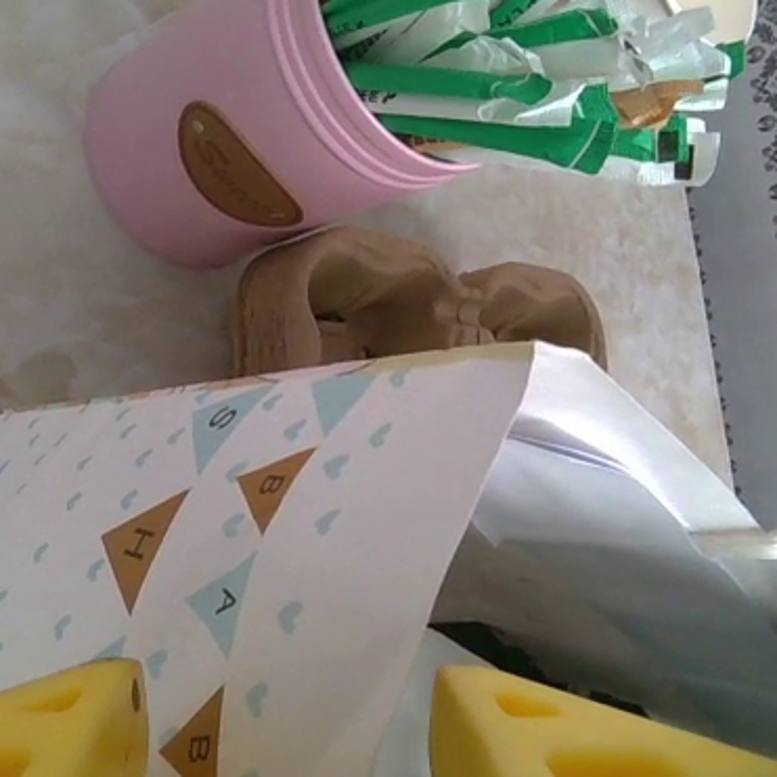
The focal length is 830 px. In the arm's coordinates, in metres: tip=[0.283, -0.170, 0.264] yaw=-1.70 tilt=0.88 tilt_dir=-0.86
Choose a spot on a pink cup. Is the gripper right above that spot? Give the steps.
Pink cup: at (229, 137)
Spot straight below the gripper: (176, 671)
Offset right in the picture ≈ 0.091 m
Offset up in the picture ≈ 0.155 m
Picture right, in the arm's axes = (cos(yaw), sin(yaw)) = (cos(-1.70), sin(-1.70)) = (-0.129, -0.992)
Picture up, in the arm's axes = (-sin(yaw), cos(yaw)) = (0.992, -0.129)
Move = offset right · picture right + offset up · picture up = 0.091 · (-0.129, -0.992) + 0.155 · (0.992, -0.129) = (0.142, -0.110) m
Goal = tip + move = (0.283, -0.170) + (0.142, -0.110) = (0.425, -0.280) m
Distance to move = √(0.142² + (-0.110)²) = 0.180 m
Lined up (within 0.02 m)? 0.180 ≥ 0.02, so no
